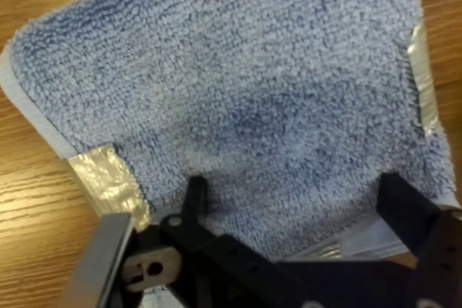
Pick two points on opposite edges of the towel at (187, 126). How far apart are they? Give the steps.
Physical span ≈ 17.6 cm
Opposite edges: (34, 126), (421, 126)
Span in the image = 421 − 34 = 387 px
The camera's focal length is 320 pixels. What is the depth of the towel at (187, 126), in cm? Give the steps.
Distance from the camera = focal length × physical span ÷ span in the image = 320 × 17.6 ÷ 387 = 14.6 cm
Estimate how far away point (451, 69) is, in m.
0.153
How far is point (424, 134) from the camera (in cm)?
15.1
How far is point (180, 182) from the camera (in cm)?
15.8
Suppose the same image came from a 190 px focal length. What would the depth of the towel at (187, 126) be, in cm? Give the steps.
Distance from the camera = focal length × physical span ÷ span in the image = 190 × 17.6 ÷ 387 = 8.6 cm
